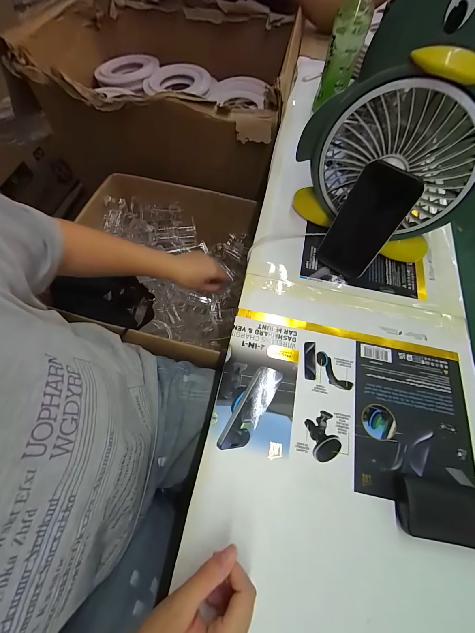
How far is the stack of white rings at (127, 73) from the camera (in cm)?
84.0
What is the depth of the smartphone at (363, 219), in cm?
37.3
